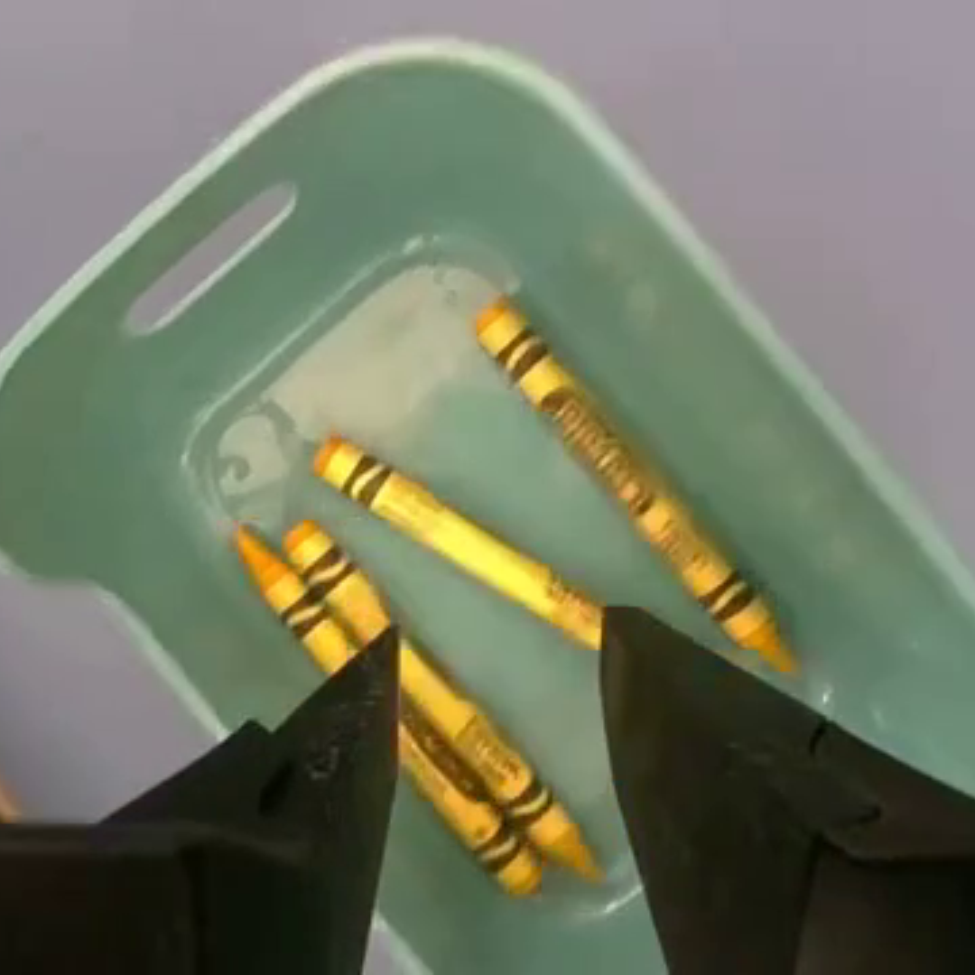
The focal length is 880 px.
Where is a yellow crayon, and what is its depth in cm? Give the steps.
Location: (664, 524)
Edges: (486, 312), (789, 670)
Size in the image = √((789 - 486)² + (670 - 312)²) = 469 px
True size ≈ 8.9 cm
Depth = focal length · true size / size in the image = 880 · 8.9 / 469 = 16.7 cm
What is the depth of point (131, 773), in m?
0.196
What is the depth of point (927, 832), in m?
0.056
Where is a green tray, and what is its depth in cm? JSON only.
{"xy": [464, 188], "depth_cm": 16.1}
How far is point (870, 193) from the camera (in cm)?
16.9
